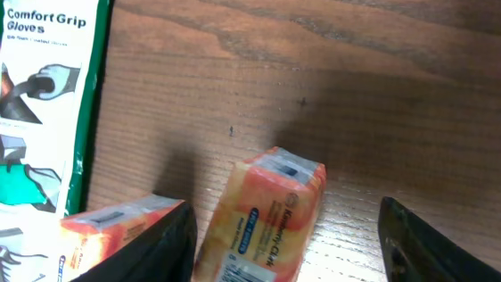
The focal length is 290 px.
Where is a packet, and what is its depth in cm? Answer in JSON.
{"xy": [260, 228], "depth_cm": 7.7}
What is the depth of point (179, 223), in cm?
8.2
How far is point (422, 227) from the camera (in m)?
0.072
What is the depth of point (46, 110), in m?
0.164
